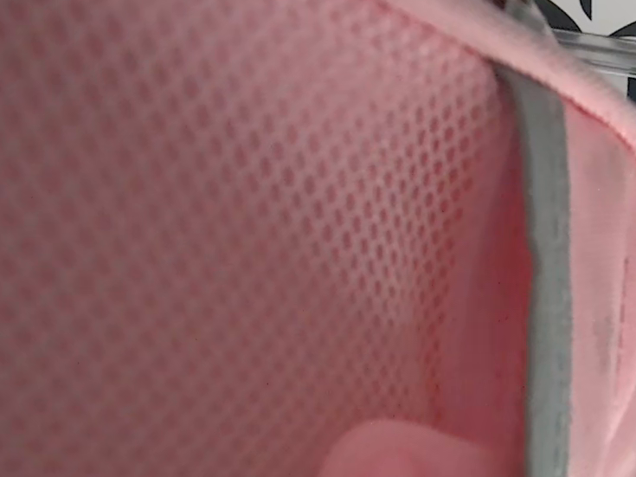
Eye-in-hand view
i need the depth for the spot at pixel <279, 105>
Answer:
6.3 cm.
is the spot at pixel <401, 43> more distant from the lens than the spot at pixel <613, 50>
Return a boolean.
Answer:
False
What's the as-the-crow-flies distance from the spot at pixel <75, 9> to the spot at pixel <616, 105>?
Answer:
5.4 cm.
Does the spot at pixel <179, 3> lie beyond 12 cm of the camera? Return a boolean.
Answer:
False
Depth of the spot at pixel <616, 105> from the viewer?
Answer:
6.3 cm.
